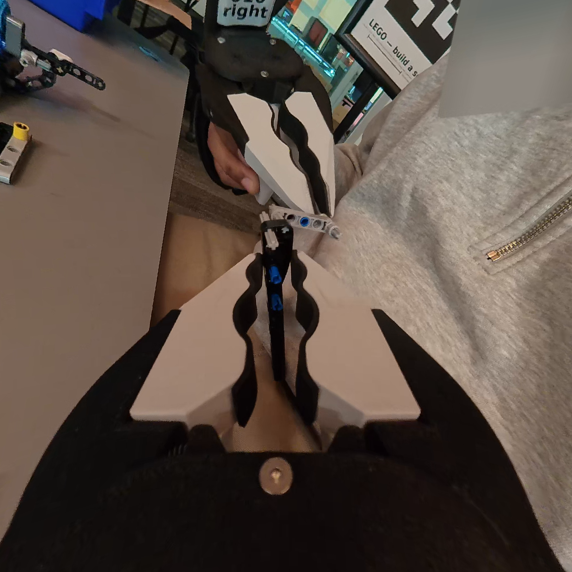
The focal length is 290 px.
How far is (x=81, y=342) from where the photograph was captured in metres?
0.139

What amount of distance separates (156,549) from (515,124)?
28.6 centimetres

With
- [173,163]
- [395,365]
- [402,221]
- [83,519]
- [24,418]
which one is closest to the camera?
[83,519]

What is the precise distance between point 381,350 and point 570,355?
0.139 meters

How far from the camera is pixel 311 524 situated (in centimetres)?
4.5

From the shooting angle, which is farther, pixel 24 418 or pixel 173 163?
pixel 173 163

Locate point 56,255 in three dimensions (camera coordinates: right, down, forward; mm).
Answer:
(-129, -17, 158)

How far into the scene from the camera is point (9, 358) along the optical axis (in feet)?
0.390

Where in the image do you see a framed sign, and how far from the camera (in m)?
(415,4), 0.542 m

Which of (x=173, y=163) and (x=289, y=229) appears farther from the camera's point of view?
(x=173, y=163)

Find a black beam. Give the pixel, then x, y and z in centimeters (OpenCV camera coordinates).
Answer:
[275,309], at (-0.5, 1.2, 14.5)

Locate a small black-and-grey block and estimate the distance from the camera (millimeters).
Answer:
(1, 154), 167 millimeters

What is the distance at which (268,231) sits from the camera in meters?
0.134

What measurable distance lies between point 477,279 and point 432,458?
0.171 metres

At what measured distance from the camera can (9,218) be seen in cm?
15.5

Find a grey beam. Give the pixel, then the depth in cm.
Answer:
(303, 222), 16.3 cm

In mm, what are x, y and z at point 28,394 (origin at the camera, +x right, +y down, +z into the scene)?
(-105, 44, 115)

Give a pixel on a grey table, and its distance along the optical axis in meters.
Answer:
(51, 272), 0.151 meters

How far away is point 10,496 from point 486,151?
1.040 feet

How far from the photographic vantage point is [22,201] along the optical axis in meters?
0.165

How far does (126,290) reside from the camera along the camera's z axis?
170mm

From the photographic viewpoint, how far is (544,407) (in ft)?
0.500
